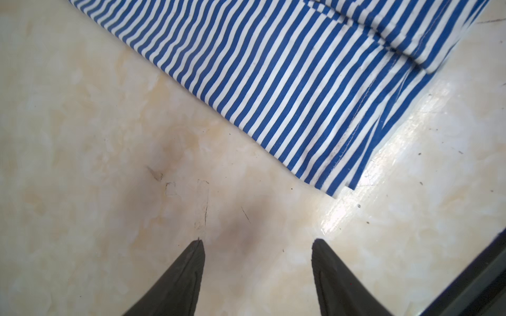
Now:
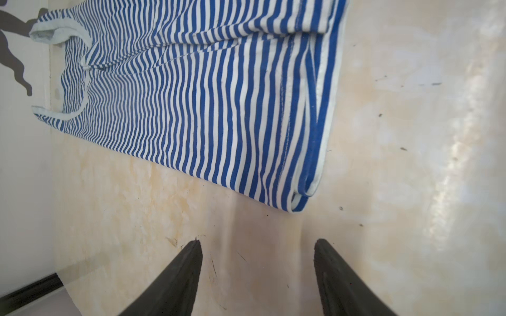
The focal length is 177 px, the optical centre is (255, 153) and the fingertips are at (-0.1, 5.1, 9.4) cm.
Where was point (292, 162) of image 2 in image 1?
[352, 157]
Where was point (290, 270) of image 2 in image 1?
[292, 239]
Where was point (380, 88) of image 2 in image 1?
[429, 135]
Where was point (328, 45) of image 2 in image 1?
[418, 82]
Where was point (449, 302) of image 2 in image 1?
[397, 284]
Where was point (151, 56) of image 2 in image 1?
out of view
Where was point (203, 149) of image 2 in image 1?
[254, 98]
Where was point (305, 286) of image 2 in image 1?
[301, 253]
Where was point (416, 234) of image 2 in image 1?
[400, 239]
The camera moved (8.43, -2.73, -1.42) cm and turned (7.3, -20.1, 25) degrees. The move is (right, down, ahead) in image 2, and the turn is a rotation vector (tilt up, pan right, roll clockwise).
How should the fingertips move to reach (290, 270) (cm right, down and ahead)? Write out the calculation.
Match in image 1: (292, 239)
Lens distortion: small
With the camera's turn undone = (292, 239) rotated by (-7.3, 20.1, -25) degrees = (421, 243)
Disparity in x = 421 - 290 = 131 px
Pixels from centre = 421 - 255 = 166 px
Depth = (focal length · move right - pixels from centre · move ahead) / disparity = (177 · 8.43 - 166 · (-1.42)) / 131 = (1492.11 - (-235.72)) / 131 = 1727.83 / 131 = 13.2 cm
Right of the camera ≈ 2.6 cm
Down from the camera ≈ 8.2 cm
Offset = (right, down, depth) - fingertips = (2.6, 8.2, 13.2) - (-0.1, 5.1, 9.4) = (2.7, 3.1, 3.8) cm
Is that point where the fingertips would close? no
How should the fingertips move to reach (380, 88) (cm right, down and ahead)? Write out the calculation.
Match in image 1: (429, 135)
Lens distortion: small
With the camera's turn undone = (429, 135) rotated by (-7.3, 20.1, -25) degrees = (568, 25)
Disparity in x = 568 - 380 = 188 px
Pixels from centre = 568 - 255 = 313 px
Depth = (focal length · move right - pixels from centre · move ahead) / disparity = (177 · 8.43 - 313 · (-1.42)) / 188 = (1492.11 - (-444.46)) / 188 = 1936.57 / 188 = 10.3 cm
Right of the camera ≈ 7.2 cm
Down from the camera ≈ -3.5 cm
Offset = (right, down, depth) - fingertips = (7.2, -3.5, 10.3) - (-0.1, 5.1, 9.4) = (7.3, -8.6, 0.9) cm
Is that point where the fingertips would close? no
